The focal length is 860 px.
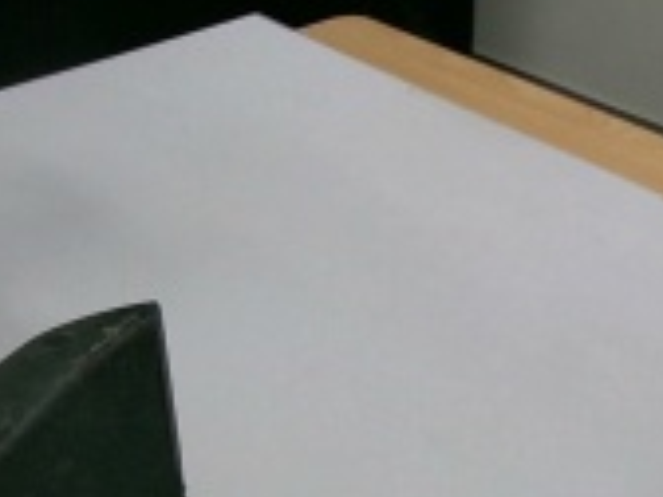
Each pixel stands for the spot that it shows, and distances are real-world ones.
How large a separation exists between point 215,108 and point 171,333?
0.233 m

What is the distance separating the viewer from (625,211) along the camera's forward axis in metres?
0.455

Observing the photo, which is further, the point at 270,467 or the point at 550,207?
the point at 550,207

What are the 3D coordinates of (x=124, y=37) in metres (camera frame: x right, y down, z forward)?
(-0.270, -0.286, 1.254)

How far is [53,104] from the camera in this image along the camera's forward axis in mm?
625

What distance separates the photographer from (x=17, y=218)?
50.3 cm

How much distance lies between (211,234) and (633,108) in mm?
1404

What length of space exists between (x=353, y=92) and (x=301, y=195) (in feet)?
0.450

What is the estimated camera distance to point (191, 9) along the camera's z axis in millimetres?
1304

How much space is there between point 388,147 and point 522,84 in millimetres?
164

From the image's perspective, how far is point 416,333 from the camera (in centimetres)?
39.0

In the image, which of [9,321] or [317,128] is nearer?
[9,321]

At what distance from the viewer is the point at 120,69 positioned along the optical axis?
667 millimetres

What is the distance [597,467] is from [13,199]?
36.1cm

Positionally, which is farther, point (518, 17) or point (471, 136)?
point (518, 17)

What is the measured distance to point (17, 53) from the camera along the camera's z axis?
117.3 cm

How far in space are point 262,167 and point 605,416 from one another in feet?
0.891

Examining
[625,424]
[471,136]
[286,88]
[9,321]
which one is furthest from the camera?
[286,88]

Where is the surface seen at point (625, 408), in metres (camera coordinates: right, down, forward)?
(0.120, 0.066, 0.335)

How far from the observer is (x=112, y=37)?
1.243 metres

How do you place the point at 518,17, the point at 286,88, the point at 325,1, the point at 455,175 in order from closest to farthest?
the point at 455,175 < the point at 286,88 < the point at 325,1 < the point at 518,17

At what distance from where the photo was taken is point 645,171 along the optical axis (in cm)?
52.3

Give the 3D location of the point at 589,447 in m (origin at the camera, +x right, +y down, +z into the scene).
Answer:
(0.100, 0.078, 0.321)
